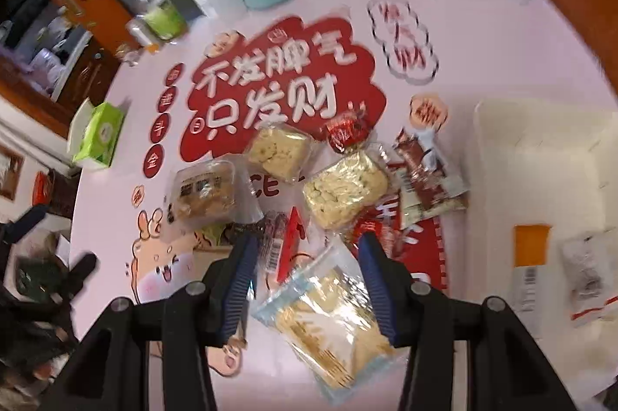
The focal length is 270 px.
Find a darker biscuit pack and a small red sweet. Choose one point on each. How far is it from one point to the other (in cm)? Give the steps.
Darker biscuit pack: at (204, 193), depth ≈ 28.6 cm
Small red sweet: at (347, 128), depth ≈ 29.6 cm
Difference across the image ≈ 17.7 cm
Depth difference = 29.6 - 28.6 = 1.0 cm
Straight-line distance = √(difference across the image² + depth difference²) = √(17.7² + 1.0²) = 17.7 cm
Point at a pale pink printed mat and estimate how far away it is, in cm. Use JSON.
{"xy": [101, 198], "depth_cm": 43.2}
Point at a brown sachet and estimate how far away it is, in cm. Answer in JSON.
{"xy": [425, 182], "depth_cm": 25.4}
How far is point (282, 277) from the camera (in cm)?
27.1
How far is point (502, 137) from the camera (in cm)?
24.6
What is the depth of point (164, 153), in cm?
41.1
